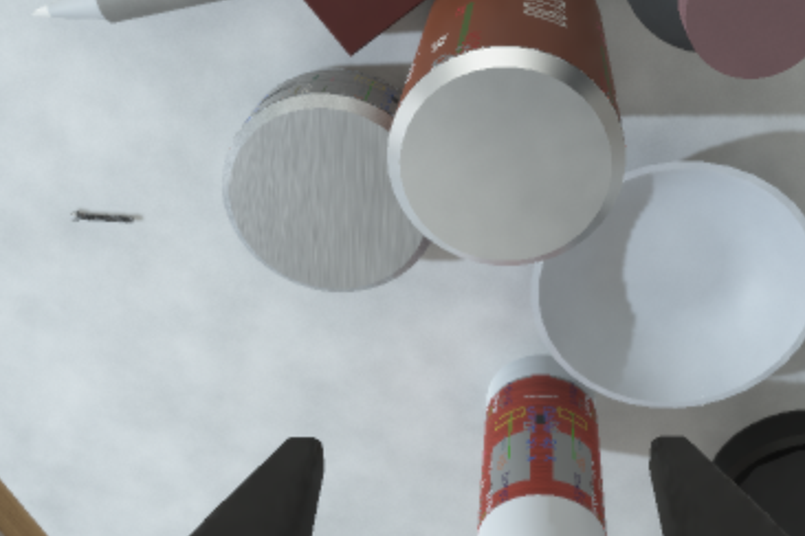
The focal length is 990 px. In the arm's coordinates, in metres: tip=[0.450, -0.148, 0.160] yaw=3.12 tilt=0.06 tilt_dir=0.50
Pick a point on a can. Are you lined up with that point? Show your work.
Can: at (509, 115)
Where the gripper would land: (505, 176)
Offset right in the image: about 0.001 m
Offset up in the image: about 0.017 m
Image right, in the arm's axes = (cos(yaw), sin(yaw)) = (cos(3.12), sin(3.12)) = (-1.000, 0.022)
Image up, in the arm's axes = (-sin(yaw), cos(yaw)) = (-0.022, -1.000)
Move = offset right * image right + offset up * image up = 0.001 * (-1.000, 0.022) + 0.017 * (-0.022, -1.000) = (-0.001, -0.017) m
Goal = tip + move = (0.450, -0.148) + (-0.001, -0.017) = (0.449, -0.165) m
Length of the move = sqrt((-0.001)^2 + (-0.017)^2) = 0.017 m
Lined up (within 0.02 m)? 0.017 < 0.02, so yes
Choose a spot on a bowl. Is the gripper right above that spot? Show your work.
Bowl: at (682, 288)
Where the gripper would land: (505, 176)
Offset right in the image: about 0.071 m
Offset up in the image: about -0.106 m
Image right, in the arm's axes = (cos(yaw), sin(yaw)) = (cos(3.12), sin(3.12)) = (-1.000, 0.022)
Image up, in the arm's axes = (-sin(yaw), cos(yaw)) = (-0.022, -1.000)
Move = offset right * image right + offset up * image up = 0.071 * (-1.000, 0.022) + (-0.106) * (-0.022, -1.000) = (-0.069, 0.108) m
Goal = tip + move = (0.450, -0.148) + (-0.069, 0.108) = (0.381, -0.040) m
Length of the move = sqrt((-0.069)^2 + 0.108^2) = 0.128 m
Lined up (within 0.02 m)? 0.128 >= 0.02, so no
